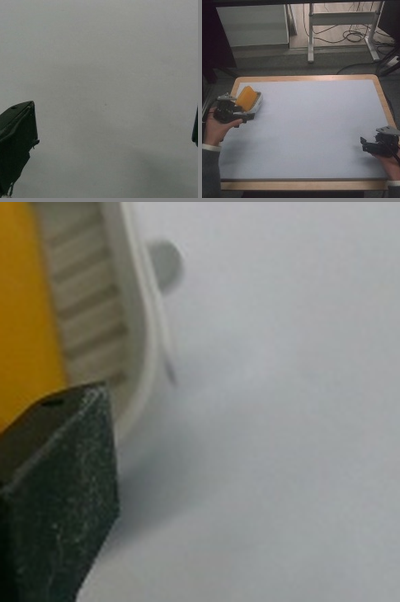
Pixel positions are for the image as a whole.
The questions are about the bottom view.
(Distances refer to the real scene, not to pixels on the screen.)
| straight-line distance pixel 360,410 to pixel 257,263 | 8.5 centimeters |
| pixel 150,529 z-depth | 20.9 centimeters |
| depth at pixel 366,350 | 24.8 centimeters |
